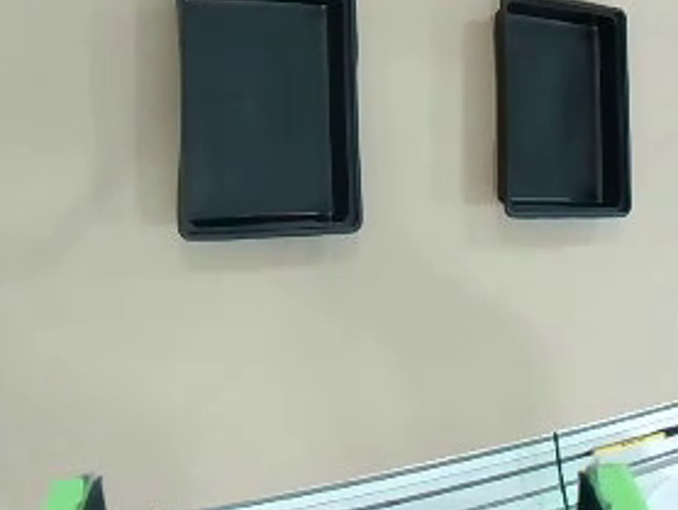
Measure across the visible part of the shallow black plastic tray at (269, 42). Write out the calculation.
Actual span ~ 12.9 cm
Edge pixels: (182, 105), (356, 103)
Apparent span = sqrt((356 - 182)**2 + (105 - 103)**2) = 174 px
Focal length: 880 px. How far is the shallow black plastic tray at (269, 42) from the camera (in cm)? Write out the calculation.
Depth = focal length * actual span / apparent span = 880 * 12.9 / 174 = 65.2 cm
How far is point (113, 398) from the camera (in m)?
0.611
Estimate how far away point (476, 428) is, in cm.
73.3
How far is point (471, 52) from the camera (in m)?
0.725
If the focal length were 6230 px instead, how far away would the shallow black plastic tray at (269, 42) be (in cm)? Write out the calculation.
Depth = focal length * actual span / apparent span = 6230 * 12.9 / 174 = 461.9 cm
